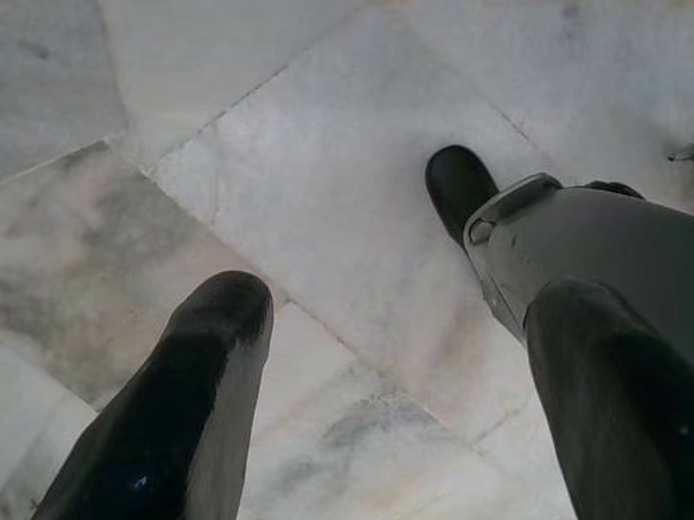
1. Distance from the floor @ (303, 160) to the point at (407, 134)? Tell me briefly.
Estimated: 119 mm.
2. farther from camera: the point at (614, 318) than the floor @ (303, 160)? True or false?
false
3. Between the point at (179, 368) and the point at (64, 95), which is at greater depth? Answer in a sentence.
The point at (64, 95) is deeper.
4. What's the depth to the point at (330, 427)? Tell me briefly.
Roughly 665 mm.
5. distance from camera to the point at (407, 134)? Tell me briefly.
Close to 588 mm.
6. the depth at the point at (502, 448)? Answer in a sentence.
The camera is 654 mm from the point at (502, 448).
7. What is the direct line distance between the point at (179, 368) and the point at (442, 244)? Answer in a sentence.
It's about 559 mm.
